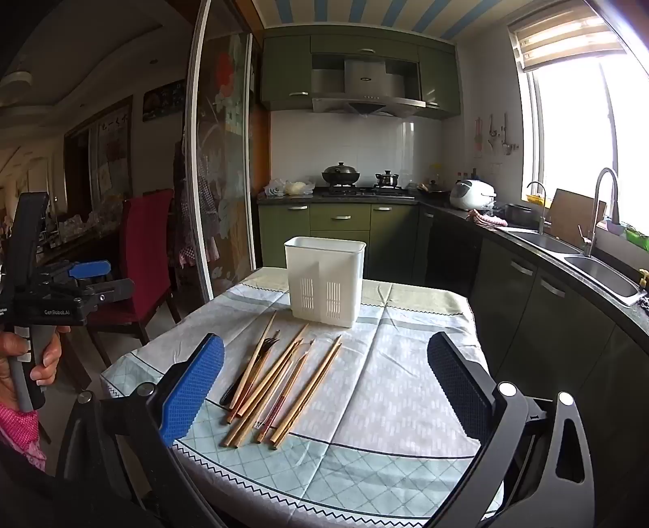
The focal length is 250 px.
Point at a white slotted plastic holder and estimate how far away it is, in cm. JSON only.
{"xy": [325, 268], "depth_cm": 44.1}
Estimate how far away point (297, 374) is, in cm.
35.9
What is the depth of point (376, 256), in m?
2.015
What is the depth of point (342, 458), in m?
0.226
